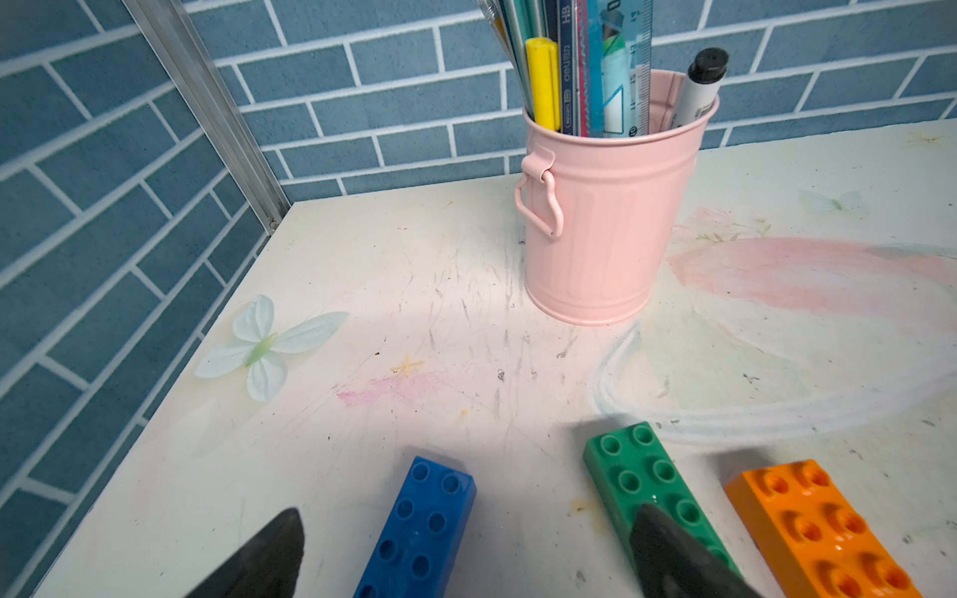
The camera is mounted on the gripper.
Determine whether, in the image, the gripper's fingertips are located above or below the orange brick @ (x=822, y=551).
above
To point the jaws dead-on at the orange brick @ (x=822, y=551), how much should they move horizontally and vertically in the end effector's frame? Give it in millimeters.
135 mm to the right, 42 mm down
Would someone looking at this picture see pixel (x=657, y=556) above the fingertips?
no
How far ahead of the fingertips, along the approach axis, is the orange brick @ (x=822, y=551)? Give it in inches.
0.5 in
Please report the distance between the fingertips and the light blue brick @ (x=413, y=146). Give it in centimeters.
41.0 cm
